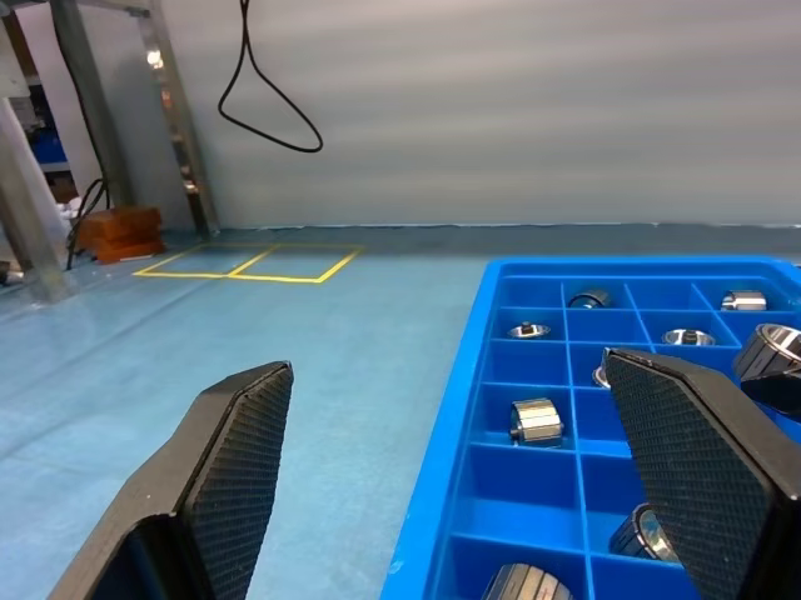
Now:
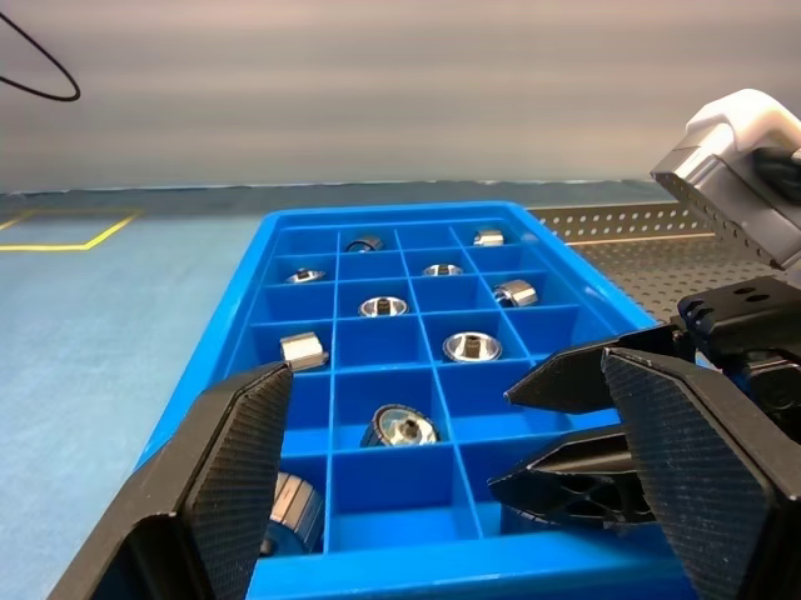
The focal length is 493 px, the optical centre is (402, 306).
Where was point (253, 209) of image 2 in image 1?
[461, 249]
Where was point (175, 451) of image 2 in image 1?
on the gripper
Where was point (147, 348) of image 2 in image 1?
[375, 387]
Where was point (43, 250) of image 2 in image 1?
[286, 281]
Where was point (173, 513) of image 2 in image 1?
on the gripper
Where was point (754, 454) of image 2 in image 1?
on the gripper
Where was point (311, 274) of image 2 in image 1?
[535, 329]
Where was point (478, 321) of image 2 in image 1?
hidden
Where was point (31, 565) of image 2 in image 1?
[291, 592]
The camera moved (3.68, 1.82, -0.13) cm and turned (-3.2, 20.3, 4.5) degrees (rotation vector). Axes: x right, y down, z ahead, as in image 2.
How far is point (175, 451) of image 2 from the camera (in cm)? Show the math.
In image 1: it moves with the camera, so can't triangulate
Depth ≈ 6.9 cm
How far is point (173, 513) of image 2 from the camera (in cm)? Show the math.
In image 1: it moves with the camera, so can't triangulate
Depth ≈ 6.0 cm
